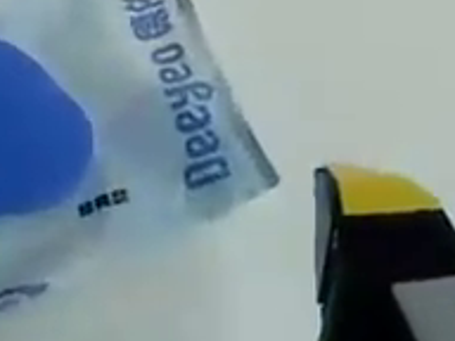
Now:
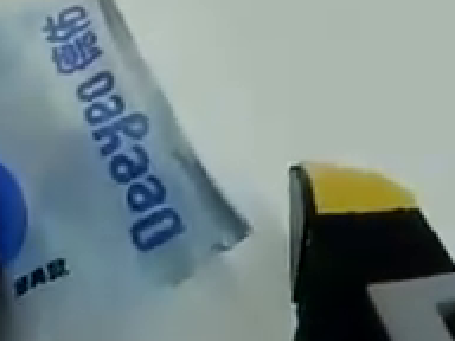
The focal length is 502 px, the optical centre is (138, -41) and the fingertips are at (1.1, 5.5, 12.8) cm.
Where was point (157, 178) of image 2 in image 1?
[214, 133]
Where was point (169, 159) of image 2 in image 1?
[225, 121]
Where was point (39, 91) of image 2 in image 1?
[116, 49]
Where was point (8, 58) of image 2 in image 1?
[89, 16]
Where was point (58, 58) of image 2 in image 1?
[134, 25]
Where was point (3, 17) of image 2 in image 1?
out of view
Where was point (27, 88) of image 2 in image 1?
[105, 45]
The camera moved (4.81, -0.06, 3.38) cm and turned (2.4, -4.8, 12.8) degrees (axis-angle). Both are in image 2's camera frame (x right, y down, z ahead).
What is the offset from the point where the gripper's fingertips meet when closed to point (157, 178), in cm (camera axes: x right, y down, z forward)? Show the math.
In image 1: (214, 133)
Lens distortion: large, but it mostly cancels out here
With the camera's turn undone = (214, 133) rotated by (-2.4, 4.8, -12.8) degrees = (299, 134)
Disparity in x = 299 - 157 = 142 px
Pixels from centre = 299 - 138 = 161 px
Depth = (focal length · move right - pixels from centre · move ahead) / disparity = (502 · 4.81 - 161 · 3.38) / 142 = (2414.62 - 544.18) / 142 = 1870.44 / 142 = 13.2 cm
Right of the camera ≈ 0.5 cm
Down from the camera ≈ 6.2 cm
Offset = (right, down, depth) - fingertips = (0.5, 6.2, 13.2) - (1.1, 5.5, 12.8) = (-0.6, 0.7, 0.4) cm
Between the fingers? yes
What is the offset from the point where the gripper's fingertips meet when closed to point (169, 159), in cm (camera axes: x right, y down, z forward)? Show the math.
In image 1: (225, 121)
Lens distortion: large, but it mostly cancels out here
With the camera's turn undone = (225, 121) rotated by (-2.4, 4.8, -12.8) degrees = (308, 119)
Disparity in x = 308 - 169 = 139 px
Pixels from centre = 308 - 138 = 170 px
Depth = (focal length · move right - pixels from centre · move ahead) / disparity = (502 · 4.81 - 170 · 3.38) / 139 = (2414.62 - 574.6) / 139 = 1840.02 / 139 = 13.2 cm
Right of the camera ≈ 0.9 cm
Down from the camera ≈ 5.6 cm
Offset = (right, down, depth) - fingertips = (0.9, 5.6, 13.2) - (1.1, 5.5, 12.8) = (-0.2, 0.1, 0.4) cm
Between the fingers? yes
